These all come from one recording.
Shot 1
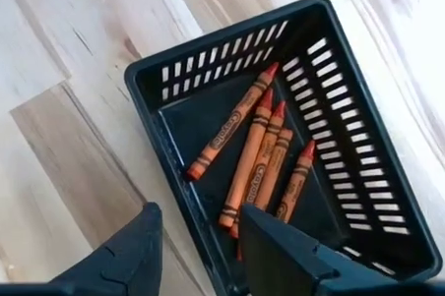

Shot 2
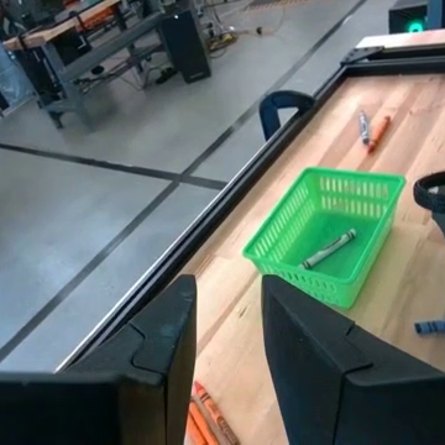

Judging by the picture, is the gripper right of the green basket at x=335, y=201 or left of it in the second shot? Left
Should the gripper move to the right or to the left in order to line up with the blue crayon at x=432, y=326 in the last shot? Right
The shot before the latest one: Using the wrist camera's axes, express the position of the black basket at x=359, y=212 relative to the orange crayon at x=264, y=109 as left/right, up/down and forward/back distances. Right 5.6 cm, down 6.4 cm, back 0.7 cm
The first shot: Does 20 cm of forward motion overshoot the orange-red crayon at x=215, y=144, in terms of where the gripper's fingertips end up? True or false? True
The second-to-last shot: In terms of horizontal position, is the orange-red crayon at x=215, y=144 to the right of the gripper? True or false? True
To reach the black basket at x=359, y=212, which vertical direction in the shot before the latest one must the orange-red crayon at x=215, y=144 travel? Down
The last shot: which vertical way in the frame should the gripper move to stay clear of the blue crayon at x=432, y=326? Up
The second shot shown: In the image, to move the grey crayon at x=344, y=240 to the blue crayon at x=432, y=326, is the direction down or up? Down
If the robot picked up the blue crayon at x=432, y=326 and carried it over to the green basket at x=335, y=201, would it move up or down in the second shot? Up
